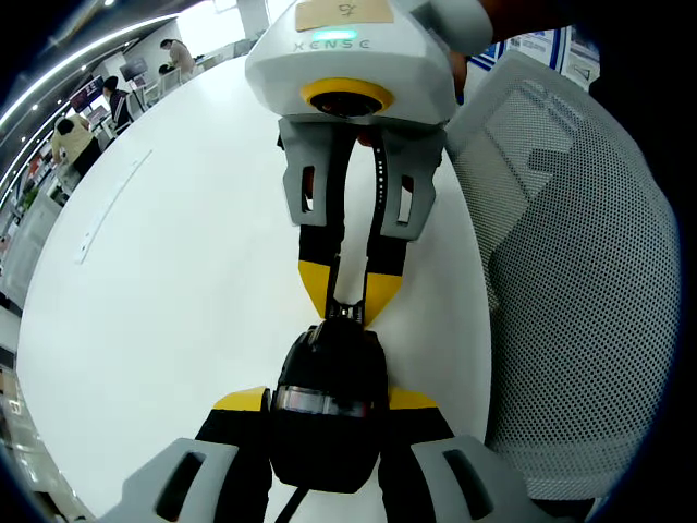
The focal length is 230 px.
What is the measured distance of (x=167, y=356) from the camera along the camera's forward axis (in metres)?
0.165

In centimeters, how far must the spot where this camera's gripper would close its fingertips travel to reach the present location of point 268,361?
7.1

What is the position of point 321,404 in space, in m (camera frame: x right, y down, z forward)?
(-0.006, 0.046, 0.074)

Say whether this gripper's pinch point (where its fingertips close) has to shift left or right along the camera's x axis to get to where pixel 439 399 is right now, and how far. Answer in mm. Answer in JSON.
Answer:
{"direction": "right", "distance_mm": 69}

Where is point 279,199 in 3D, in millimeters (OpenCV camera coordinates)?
(-61, -80, 228)

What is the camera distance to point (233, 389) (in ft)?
0.497

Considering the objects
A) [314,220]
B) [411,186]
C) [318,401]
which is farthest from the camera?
[314,220]

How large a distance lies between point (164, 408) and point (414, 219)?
0.255 metres

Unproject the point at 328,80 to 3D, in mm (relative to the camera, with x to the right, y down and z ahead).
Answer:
(-3, -55, 47)

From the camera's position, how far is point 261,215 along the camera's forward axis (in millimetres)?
221

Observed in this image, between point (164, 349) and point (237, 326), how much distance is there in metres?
0.090

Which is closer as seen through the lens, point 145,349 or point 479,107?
point 145,349

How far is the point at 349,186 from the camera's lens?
8.87 inches

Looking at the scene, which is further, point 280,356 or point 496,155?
point 496,155

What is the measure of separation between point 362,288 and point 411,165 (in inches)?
4.06

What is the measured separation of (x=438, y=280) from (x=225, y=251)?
19.6cm

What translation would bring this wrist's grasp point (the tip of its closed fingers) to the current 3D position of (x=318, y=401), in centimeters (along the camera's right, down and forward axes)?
(-1.0, -1.3, -4.1)

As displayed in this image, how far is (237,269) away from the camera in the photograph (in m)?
0.196

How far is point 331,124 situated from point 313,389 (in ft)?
0.398

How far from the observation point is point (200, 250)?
0.695 ft

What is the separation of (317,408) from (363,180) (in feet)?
0.714

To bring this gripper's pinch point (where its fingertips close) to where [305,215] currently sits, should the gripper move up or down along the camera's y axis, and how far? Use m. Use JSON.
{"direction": "up", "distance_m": 0.094}

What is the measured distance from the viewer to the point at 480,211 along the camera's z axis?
217mm

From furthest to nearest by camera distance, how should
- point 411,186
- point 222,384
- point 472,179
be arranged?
point 472,179, point 222,384, point 411,186

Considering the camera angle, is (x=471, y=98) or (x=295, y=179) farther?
(x=471, y=98)

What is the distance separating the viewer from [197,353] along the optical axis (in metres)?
0.166

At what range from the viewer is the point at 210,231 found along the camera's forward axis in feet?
0.725
